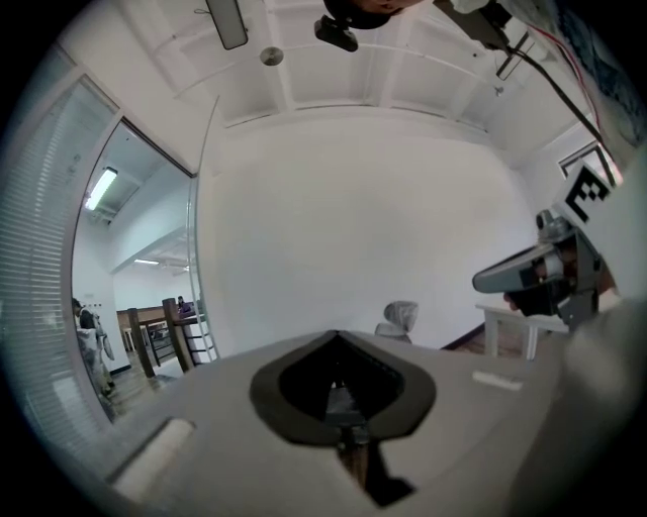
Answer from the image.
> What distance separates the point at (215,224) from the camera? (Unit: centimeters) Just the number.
124.0
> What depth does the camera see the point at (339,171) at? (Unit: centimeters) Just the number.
134.8
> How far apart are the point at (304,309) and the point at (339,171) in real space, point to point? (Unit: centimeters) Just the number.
128.8
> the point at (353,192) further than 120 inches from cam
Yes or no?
no
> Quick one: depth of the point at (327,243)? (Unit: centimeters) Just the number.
122.9
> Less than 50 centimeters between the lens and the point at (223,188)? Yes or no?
no
